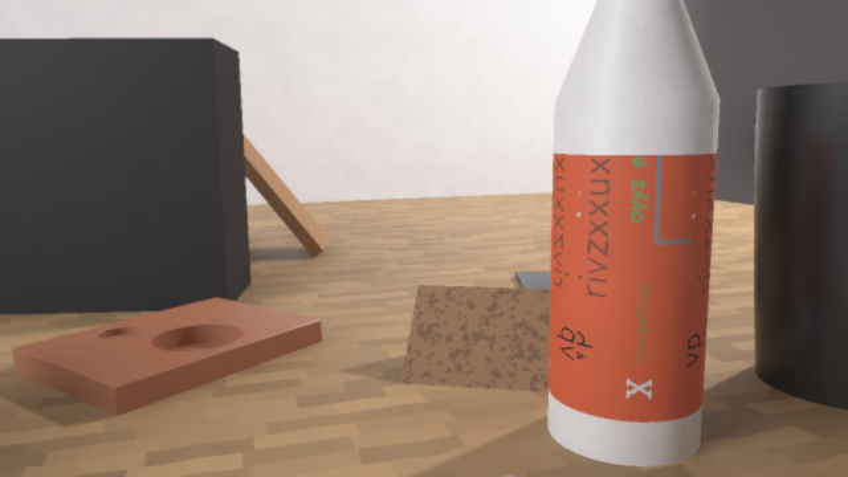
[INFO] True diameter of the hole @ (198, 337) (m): 0.042 m
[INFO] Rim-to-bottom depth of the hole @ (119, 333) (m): 0.004 m
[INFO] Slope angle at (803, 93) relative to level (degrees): 89°
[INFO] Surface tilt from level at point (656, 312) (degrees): 90°
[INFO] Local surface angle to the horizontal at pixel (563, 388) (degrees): 90°
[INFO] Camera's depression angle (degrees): 9°
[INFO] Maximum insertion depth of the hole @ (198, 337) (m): 0.010 m
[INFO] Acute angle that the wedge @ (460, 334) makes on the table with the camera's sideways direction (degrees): 10°
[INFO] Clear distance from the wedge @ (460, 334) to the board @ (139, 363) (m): 0.054 m
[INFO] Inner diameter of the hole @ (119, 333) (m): 0.019 m
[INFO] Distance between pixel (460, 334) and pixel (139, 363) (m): 0.138 m
